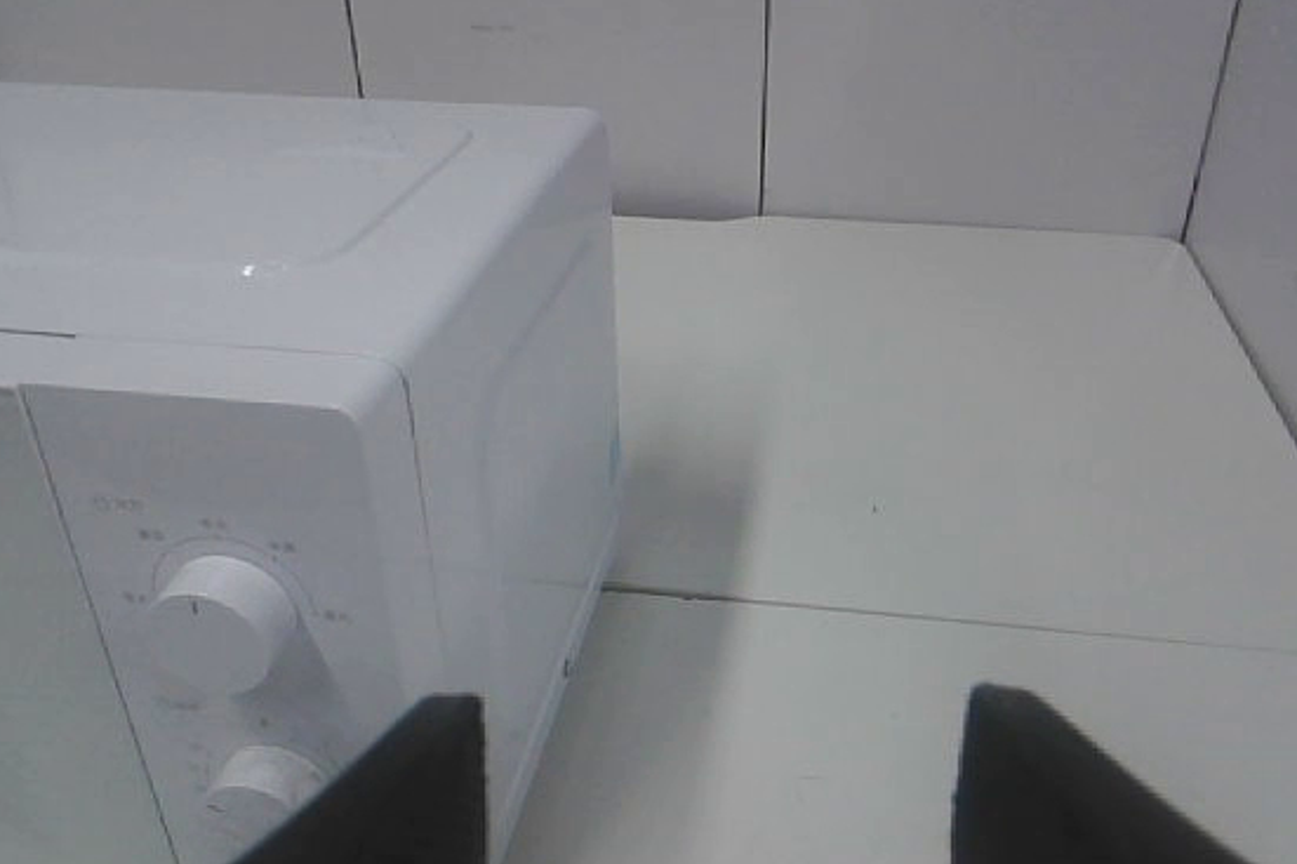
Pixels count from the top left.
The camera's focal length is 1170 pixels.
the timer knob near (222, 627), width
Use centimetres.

3.3

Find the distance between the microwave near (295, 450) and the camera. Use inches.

12.0

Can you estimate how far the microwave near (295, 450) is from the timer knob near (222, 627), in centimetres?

5.4

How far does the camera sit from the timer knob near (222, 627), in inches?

12.5

